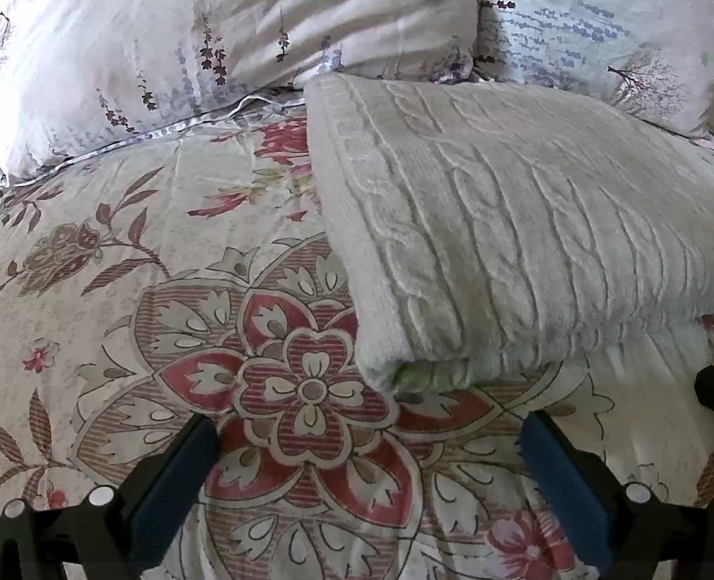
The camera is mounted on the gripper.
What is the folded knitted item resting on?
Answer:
The bed's floral cover.
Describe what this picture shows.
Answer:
A folded cream cable-knit blanket lies on a bed with a flowered cover and patterned pillows, with the two fingers of a gripper at the bottom of the view.
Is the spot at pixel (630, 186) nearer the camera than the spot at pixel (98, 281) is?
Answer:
Yes
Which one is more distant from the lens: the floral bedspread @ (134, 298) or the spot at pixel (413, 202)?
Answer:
floral bedspread @ (134, 298)
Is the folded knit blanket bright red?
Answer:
No, it's cream or light grey.
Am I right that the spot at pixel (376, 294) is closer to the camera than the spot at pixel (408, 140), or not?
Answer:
Yes
